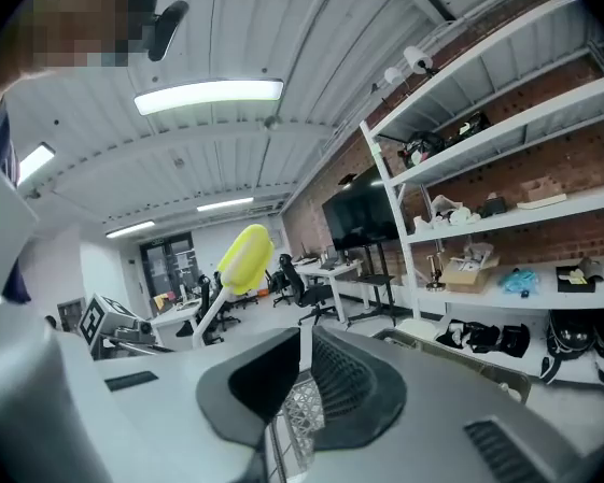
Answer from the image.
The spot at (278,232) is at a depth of 523.4 centimeters.
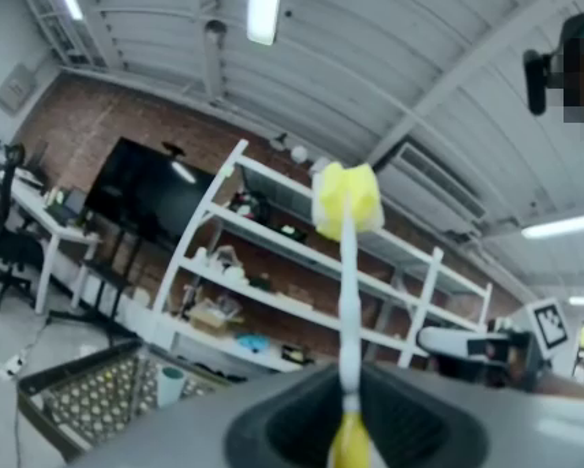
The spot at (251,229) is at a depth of 146.6 centimeters.
